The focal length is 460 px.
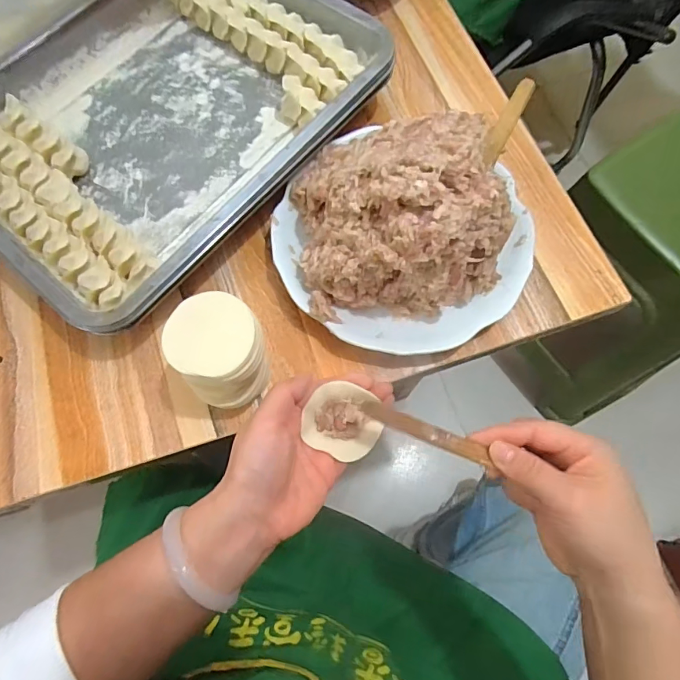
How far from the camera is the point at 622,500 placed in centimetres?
27.3

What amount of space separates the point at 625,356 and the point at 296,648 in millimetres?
738

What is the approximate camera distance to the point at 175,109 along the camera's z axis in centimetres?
45.2

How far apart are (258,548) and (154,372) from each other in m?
0.184

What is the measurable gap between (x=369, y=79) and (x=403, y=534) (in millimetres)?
808

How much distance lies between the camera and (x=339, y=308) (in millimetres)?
387

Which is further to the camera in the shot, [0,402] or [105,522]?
[105,522]

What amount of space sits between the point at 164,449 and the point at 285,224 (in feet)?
0.720

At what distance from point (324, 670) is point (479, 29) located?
95.8 cm

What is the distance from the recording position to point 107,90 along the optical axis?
458 millimetres

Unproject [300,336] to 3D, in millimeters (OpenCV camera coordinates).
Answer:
(-36, -2, 397)

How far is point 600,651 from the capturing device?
27.6 centimetres

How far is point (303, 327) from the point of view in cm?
40.0

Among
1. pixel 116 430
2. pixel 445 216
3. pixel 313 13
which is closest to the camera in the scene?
pixel 445 216

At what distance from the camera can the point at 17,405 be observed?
1.214 feet

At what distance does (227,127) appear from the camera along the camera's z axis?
0.447 meters

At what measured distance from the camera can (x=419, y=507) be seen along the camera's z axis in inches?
39.78

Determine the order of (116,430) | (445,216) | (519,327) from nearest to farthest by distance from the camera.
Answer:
(445,216), (116,430), (519,327)

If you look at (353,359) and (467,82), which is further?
(467,82)

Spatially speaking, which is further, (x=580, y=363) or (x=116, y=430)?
(x=580, y=363)

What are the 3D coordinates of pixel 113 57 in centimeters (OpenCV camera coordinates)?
(-24.0, -29.8, 47.4)

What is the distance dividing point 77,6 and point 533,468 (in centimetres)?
57.2

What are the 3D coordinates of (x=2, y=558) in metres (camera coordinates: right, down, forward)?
(-0.804, 0.519, 1.004)
